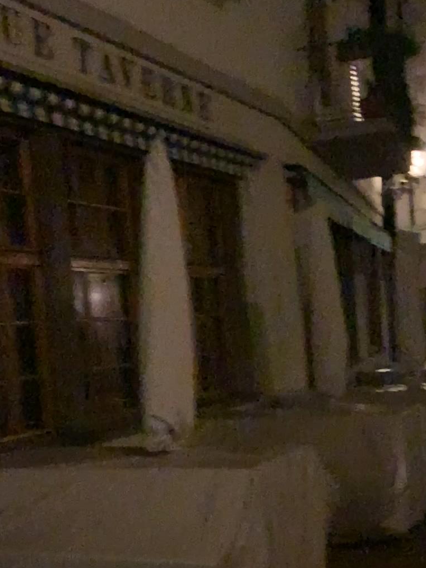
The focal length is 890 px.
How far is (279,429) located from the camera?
4.78 metres

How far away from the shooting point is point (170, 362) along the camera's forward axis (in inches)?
173

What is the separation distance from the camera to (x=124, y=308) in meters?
4.32

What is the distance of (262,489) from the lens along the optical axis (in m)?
3.93

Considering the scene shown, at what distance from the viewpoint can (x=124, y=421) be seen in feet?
15.8

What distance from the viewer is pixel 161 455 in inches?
165

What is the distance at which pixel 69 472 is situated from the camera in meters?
4.24

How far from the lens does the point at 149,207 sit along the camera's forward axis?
169 inches

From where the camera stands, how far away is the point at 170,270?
14.2 feet
